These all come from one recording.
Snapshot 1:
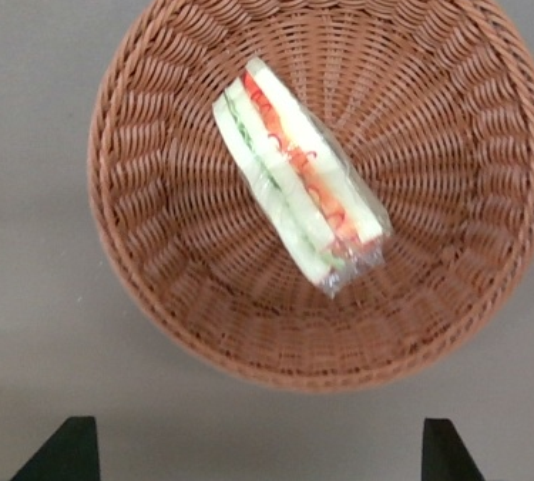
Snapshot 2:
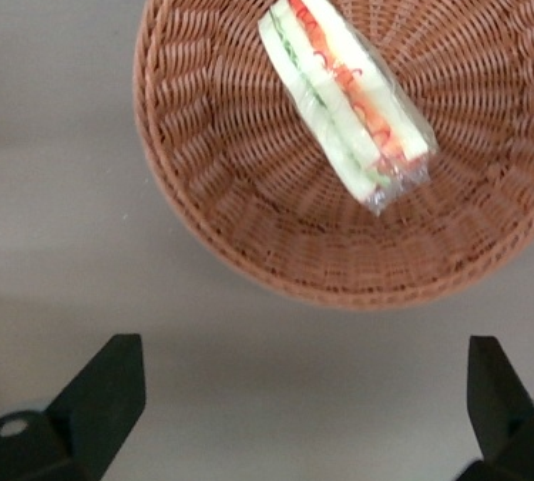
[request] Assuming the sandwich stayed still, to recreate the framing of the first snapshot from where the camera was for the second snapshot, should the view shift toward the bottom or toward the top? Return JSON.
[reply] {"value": "toward the top"}
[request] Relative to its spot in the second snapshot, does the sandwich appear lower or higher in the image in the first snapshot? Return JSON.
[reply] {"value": "lower"}
